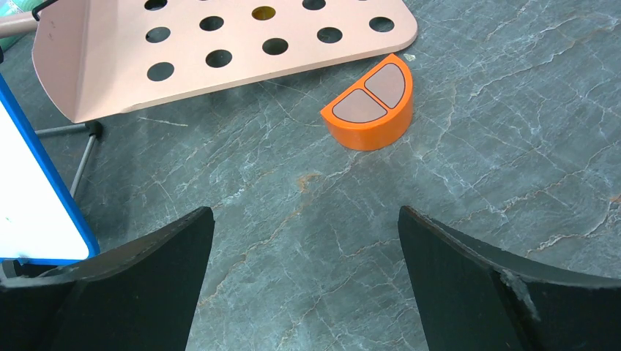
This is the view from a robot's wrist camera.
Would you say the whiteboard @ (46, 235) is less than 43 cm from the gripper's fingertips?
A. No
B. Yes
B
